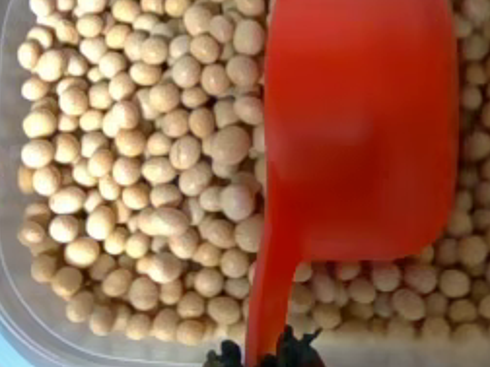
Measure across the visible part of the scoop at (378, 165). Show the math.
Actual size ≈ 3.4 cm
Endpoints: (266, 158), (454, 171)
Apparent size = √((454 - 266)² + (171 - 158)²) = 188 px
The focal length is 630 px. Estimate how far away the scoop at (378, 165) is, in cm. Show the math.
Depth = focal length × actual size / apparent size = 630 × 3.4 / 188 = 11.4 cm
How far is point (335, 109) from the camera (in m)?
0.106
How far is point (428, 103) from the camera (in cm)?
10.7
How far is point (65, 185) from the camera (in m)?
0.143
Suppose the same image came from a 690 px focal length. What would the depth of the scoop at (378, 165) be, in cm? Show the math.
Depth = focal length × actual size / apparent size = 690 × 3.4 / 188 = 12.5 cm
